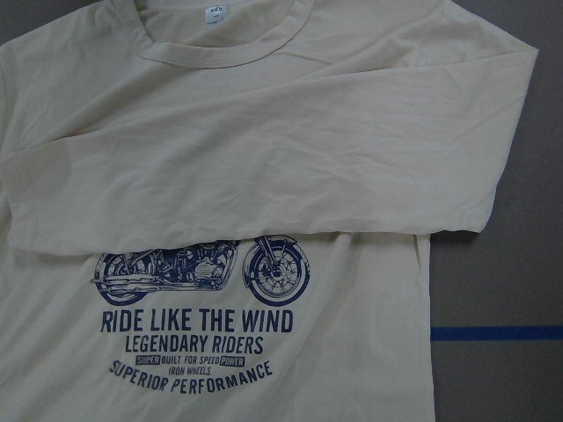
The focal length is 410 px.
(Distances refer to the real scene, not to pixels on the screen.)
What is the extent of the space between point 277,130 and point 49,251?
21.7 cm

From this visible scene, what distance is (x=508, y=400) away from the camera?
288 mm

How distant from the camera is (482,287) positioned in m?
0.305

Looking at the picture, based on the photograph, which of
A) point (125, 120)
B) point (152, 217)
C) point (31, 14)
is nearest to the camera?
point (152, 217)

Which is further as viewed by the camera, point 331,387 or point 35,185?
point 35,185

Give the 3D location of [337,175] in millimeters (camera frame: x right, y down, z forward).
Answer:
(44, -28, 329)

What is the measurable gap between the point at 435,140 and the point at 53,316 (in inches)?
13.40

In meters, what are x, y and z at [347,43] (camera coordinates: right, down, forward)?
(0.057, -0.145, 0.354)

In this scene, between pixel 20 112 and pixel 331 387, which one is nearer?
pixel 331 387

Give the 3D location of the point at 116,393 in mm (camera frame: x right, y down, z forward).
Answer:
(-127, 141, 311)

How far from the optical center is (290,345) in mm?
302

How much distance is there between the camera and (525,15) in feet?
1.131

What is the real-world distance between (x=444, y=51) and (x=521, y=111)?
0.260 ft

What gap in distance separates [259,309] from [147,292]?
9.2cm

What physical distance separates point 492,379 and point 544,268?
0.091 m

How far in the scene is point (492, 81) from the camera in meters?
0.332

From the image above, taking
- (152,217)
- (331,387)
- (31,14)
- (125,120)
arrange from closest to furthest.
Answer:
(331,387) < (152,217) < (125,120) < (31,14)

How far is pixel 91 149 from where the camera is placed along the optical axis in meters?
0.357

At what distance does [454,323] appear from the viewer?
301mm

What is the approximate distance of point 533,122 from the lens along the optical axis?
1.069ft

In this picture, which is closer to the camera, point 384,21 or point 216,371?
point 216,371

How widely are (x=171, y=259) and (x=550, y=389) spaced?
29.7 cm

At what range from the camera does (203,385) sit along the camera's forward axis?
0.305 m
